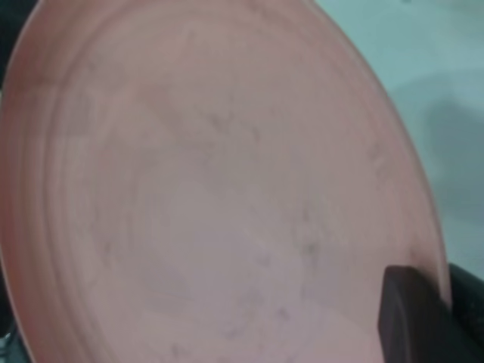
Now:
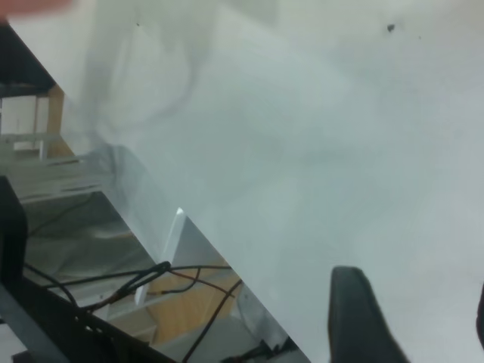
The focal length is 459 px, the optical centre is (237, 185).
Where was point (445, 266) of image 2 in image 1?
out of view
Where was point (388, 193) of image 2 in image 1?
out of view
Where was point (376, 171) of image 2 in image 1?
out of view
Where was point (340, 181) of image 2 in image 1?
out of view
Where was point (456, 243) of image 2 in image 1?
out of view
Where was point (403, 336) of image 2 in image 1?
out of view
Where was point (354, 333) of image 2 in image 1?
on the gripper
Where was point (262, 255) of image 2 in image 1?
out of view
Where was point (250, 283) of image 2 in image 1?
out of view
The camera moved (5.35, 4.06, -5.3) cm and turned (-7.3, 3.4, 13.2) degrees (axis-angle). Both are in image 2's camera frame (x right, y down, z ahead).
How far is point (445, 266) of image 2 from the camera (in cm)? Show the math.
Same point in image 1: out of view, so can't triangulate
Depth by eye ≈ 26.8 cm
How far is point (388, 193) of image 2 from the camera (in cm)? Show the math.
Same point in image 1: out of view, so can't triangulate
Depth by eye ≈ 28.8 cm
